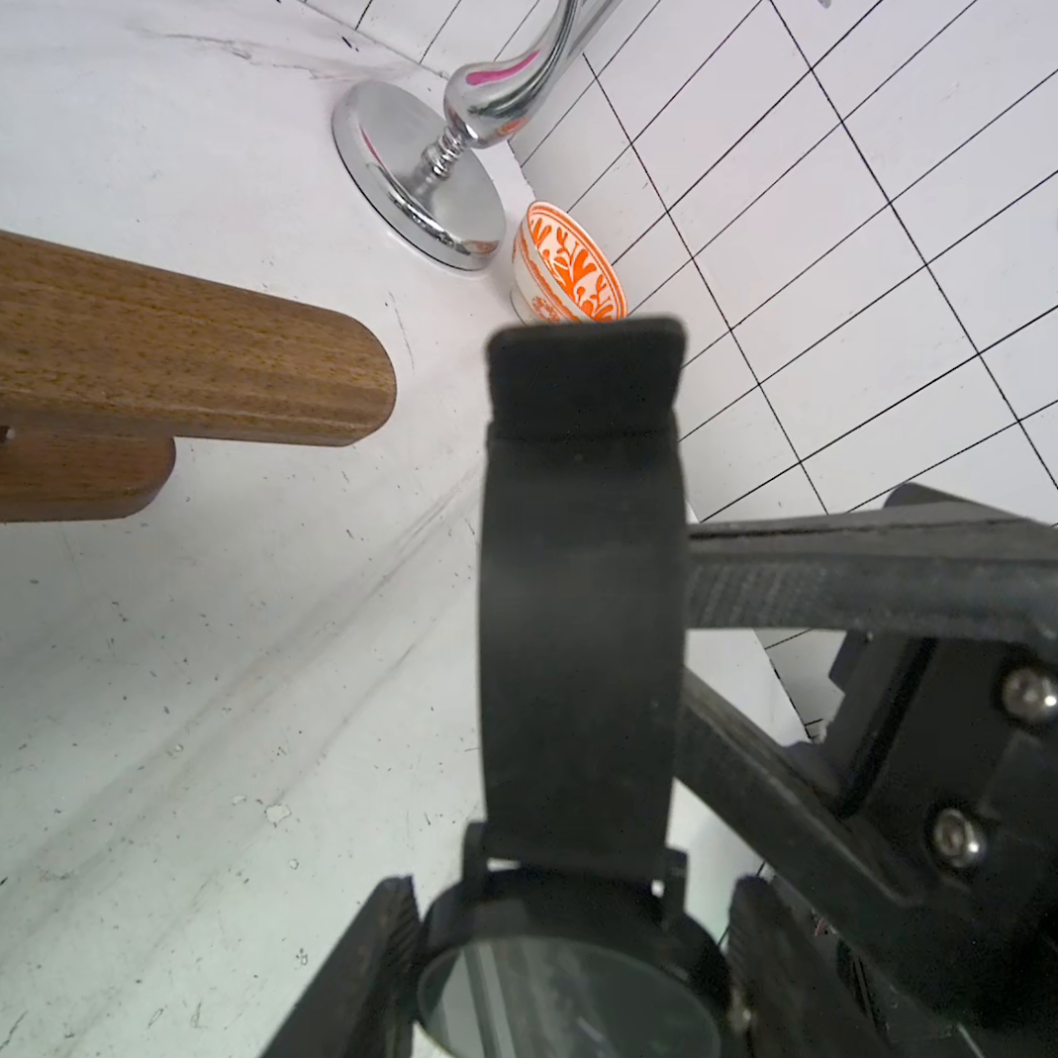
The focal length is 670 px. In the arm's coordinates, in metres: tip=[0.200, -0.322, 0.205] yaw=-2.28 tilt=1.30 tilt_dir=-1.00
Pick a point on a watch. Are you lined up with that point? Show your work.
Watch: at (577, 650)
Going straight down, the gripper lands at: (560, 905)
Gap right in the image ≈ -0.028 m (measured parallel to the ground, though from here the point appears right of the landing spot)
Gap up in the image ≈ 0.014 m
Image right, in the arm's axes = (cos(yaw), sin(yaw)) = (cos(-2.28), sin(-2.28)) = (-0.651, -0.759)
Image up, in the arm's axes = (-sin(yaw), cos(yaw)) = (0.759, -0.651)
Move = gap right × image right + gap up × image up = -0.028 × (-0.651, -0.759) + 0.014 × (0.759, -0.651) = (0.029, 0.012) m
Target = tip + move = (0.200, -0.322) + (0.029, 0.012) = (0.229, -0.310) m
Length of the move = √(0.029² + 0.012²) = 0.031 m
Lined up (within 0.02 m)? 0.031 ≥ 0.02, so no
